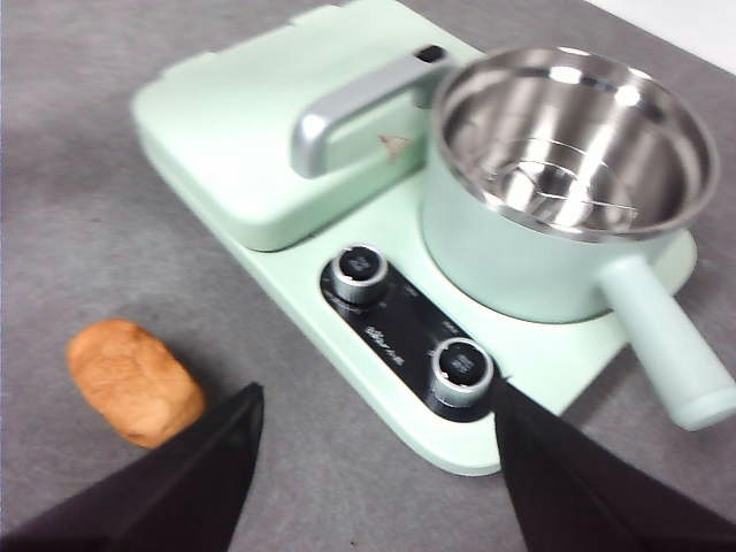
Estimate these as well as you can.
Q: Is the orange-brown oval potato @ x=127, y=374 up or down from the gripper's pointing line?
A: down
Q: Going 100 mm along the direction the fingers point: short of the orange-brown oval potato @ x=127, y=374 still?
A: yes
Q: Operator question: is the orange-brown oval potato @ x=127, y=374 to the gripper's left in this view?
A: yes
